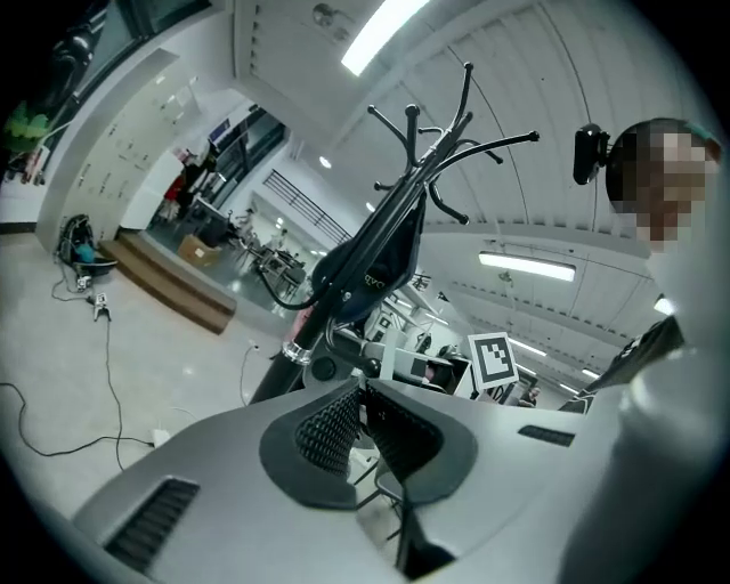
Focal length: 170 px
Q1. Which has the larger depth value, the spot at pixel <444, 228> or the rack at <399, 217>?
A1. It's the spot at pixel <444, 228>.

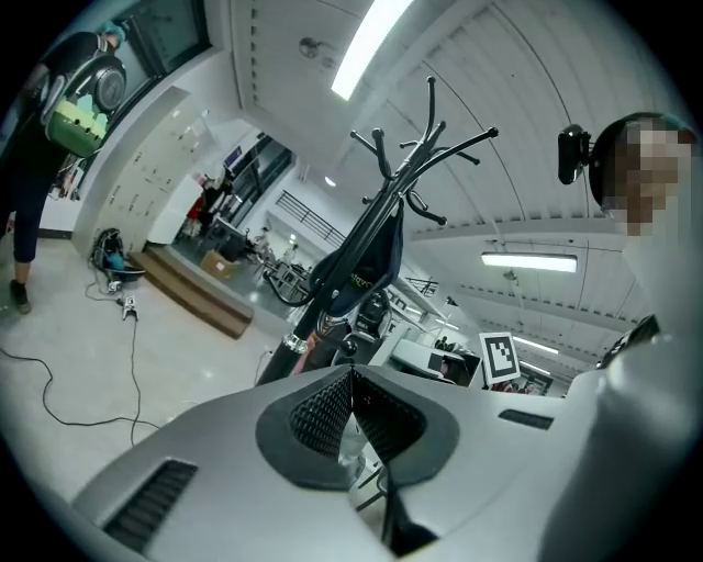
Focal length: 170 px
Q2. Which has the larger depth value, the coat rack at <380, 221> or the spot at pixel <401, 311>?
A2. It's the spot at pixel <401, 311>.

